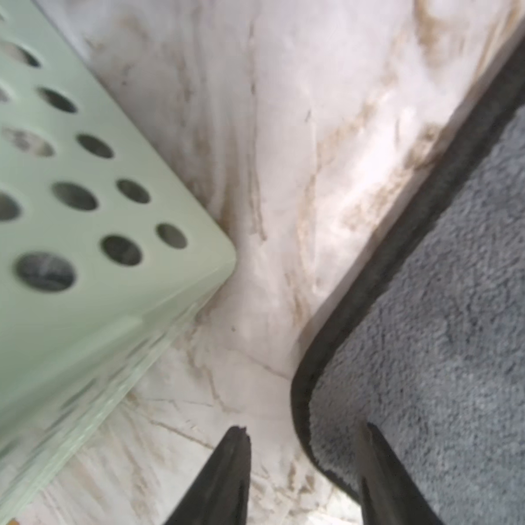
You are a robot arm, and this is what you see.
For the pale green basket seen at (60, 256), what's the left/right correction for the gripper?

Left: 4.4 centimetres

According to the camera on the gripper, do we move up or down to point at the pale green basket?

Up

